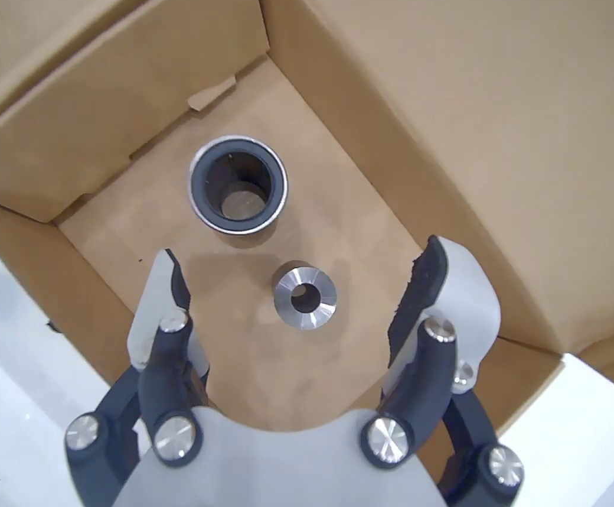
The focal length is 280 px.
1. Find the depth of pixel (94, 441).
Approximately 0.066 metres.
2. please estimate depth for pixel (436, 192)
Approximately 0.161 metres.
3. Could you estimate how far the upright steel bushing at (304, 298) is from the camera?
Approximately 0.171 metres.
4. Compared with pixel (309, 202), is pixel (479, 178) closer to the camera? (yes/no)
Yes.
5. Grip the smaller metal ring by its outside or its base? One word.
Outside
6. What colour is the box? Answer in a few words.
Plain brown
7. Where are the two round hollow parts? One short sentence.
They are standing on the bottom of an open cardboard box.
